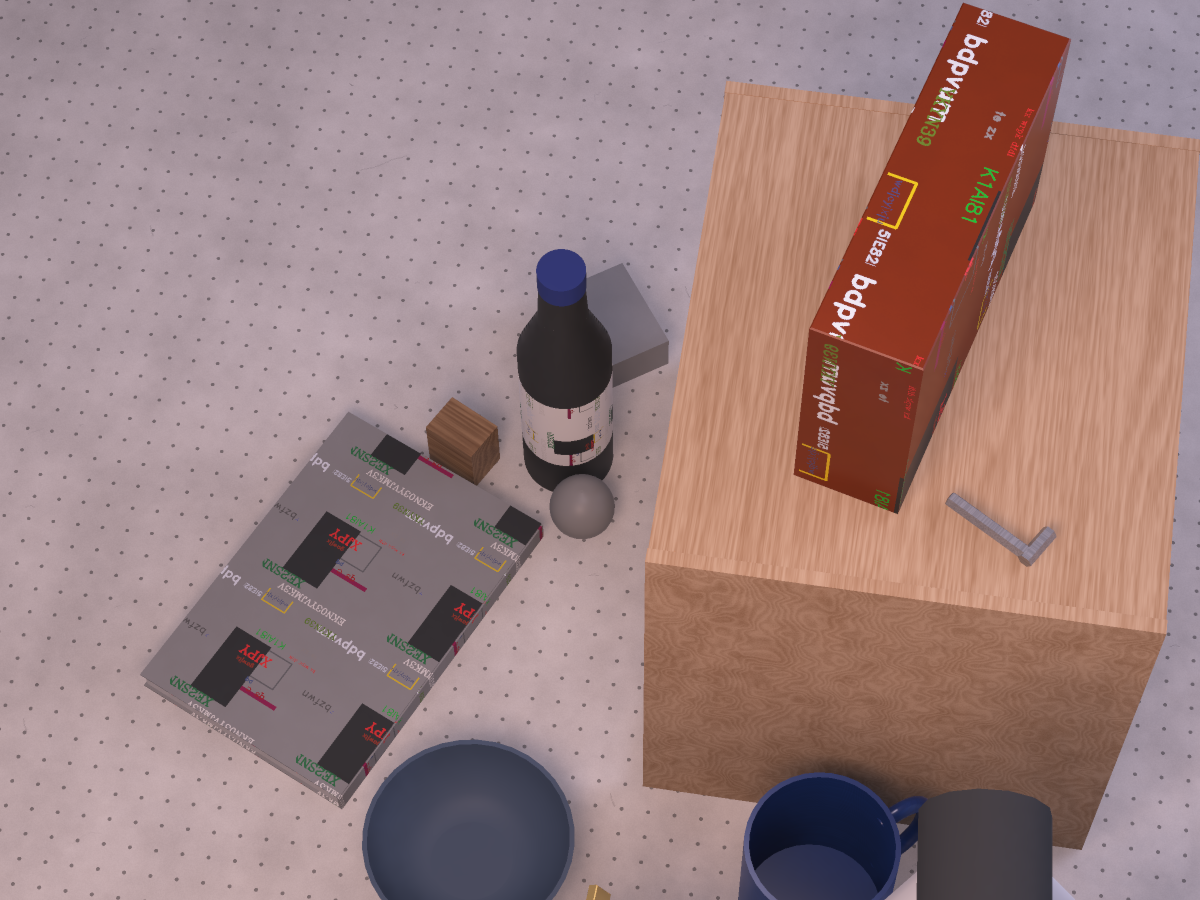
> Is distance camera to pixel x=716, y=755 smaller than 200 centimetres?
Yes.
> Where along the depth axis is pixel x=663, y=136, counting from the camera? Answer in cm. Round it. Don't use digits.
Two hundred two centimetres.
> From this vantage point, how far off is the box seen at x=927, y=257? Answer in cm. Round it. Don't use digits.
One hundred forty-one centimetres.
